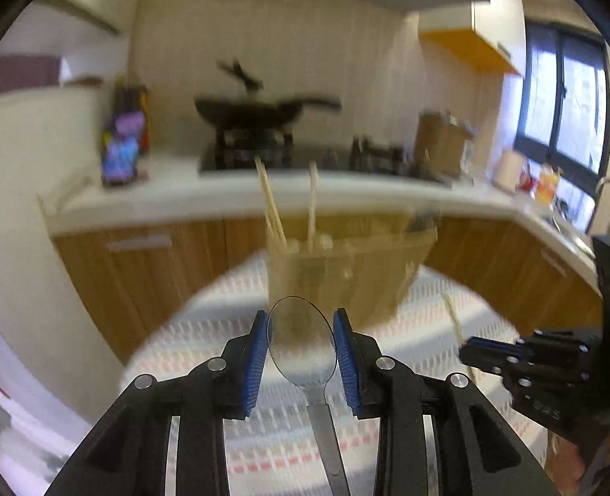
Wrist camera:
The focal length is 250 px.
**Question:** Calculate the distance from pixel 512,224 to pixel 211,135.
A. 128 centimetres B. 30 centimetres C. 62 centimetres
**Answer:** A.

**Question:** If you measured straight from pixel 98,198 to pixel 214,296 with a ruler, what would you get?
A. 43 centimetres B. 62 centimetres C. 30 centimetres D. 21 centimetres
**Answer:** C.

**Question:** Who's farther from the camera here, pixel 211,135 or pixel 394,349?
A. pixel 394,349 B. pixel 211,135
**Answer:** B.

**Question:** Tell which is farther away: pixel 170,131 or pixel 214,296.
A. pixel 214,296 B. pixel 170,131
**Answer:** B.

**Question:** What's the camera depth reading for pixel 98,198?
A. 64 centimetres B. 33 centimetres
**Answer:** B.

